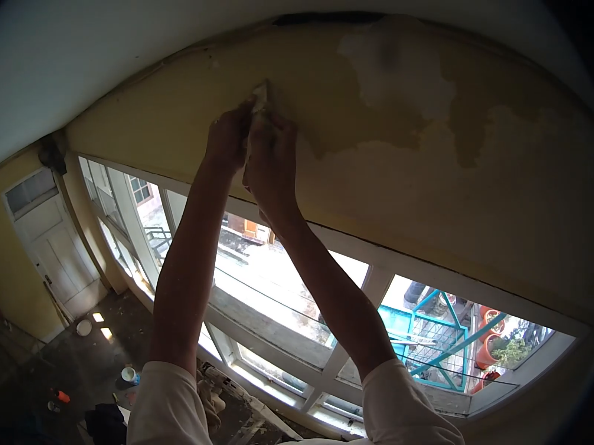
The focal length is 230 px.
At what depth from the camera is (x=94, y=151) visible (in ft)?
2.799

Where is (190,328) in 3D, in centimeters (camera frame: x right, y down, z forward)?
(-12.6, 13.0, 23.2)

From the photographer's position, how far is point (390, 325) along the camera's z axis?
1.567 m

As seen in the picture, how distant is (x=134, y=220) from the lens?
3.979ft

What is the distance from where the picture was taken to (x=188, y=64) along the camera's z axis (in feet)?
1.042

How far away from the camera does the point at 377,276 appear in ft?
1.293

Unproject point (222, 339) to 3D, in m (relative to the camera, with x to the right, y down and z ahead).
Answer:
(-0.444, 0.724, 1.215)

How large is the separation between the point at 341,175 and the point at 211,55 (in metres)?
0.302

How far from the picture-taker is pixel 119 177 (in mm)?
1019

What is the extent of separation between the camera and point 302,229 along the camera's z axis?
230 mm

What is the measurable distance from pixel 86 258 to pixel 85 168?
1.392m

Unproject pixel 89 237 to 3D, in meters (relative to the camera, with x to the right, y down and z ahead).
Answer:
(-2.658, 0.190, 2.026)

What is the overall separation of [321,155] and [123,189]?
1.332 m

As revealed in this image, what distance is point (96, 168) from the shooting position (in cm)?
132.1

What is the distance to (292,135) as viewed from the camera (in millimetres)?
248
